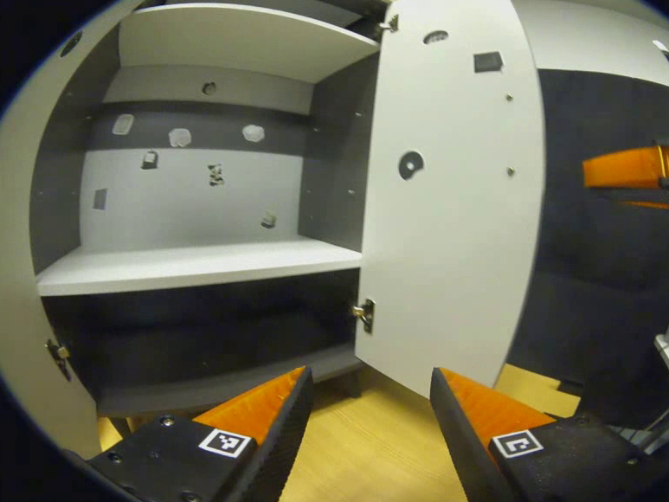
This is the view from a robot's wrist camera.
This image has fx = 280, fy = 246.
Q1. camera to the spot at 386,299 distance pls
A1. Roughly 13.4 inches.

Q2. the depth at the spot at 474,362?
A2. Roughly 9.2 inches.

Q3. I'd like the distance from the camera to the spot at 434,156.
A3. Roughly 11.1 inches.

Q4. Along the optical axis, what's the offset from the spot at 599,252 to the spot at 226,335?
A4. Roughly -6.1 inches.

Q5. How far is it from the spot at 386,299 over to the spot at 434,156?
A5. Roughly 8.1 inches.

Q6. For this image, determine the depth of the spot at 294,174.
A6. Roughly 23.3 inches.

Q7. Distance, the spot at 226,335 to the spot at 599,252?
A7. Roughly 41.5 inches.

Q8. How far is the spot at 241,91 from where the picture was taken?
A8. Roughly 18.8 inches.

